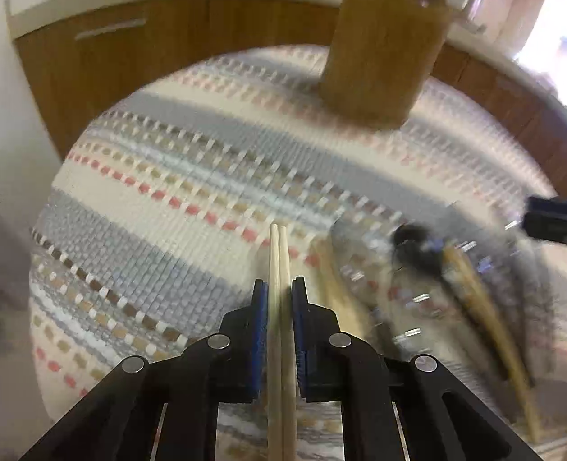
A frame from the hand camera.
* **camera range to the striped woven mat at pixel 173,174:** 17.5 centimetres
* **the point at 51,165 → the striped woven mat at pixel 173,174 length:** 57.5 centimetres
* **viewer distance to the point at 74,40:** 30.0 centimetres
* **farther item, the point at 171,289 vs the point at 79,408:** the point at 171,289
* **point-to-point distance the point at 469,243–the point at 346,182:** 11.2 centimetres
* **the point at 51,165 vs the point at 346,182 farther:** the point at 51,165
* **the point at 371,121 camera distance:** 22.5 centimetres
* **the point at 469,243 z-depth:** 18.5 centimetres
